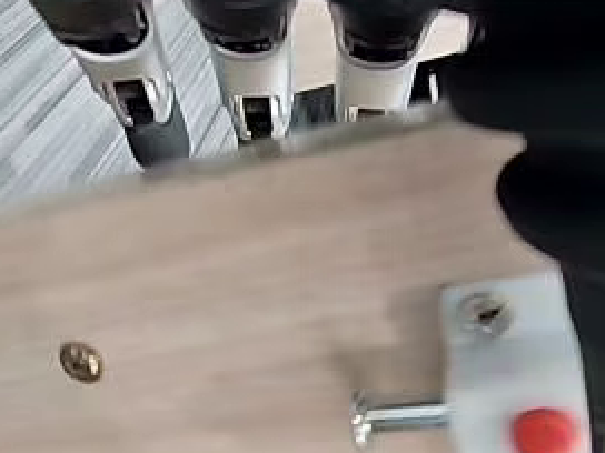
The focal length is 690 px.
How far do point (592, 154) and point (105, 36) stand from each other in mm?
95

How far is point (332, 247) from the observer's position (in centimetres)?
10.2

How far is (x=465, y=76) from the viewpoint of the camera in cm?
6.8

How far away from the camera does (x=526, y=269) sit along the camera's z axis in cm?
9.7

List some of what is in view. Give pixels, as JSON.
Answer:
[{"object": "white catch", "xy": [508, 389]}]

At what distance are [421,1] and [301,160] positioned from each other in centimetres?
3.1

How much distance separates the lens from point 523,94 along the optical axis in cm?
6.2

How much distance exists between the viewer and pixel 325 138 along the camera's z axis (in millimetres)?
100

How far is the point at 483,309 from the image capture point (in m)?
0.100

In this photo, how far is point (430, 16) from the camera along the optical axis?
129 millimetres

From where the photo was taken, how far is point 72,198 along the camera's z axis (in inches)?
4.40

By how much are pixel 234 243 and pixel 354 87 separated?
5.5 centimetres

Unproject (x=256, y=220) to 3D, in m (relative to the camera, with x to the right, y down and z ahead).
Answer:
(-0.007, -0.001, 0.103)

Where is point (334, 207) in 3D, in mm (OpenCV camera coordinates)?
(5, -2, 100)
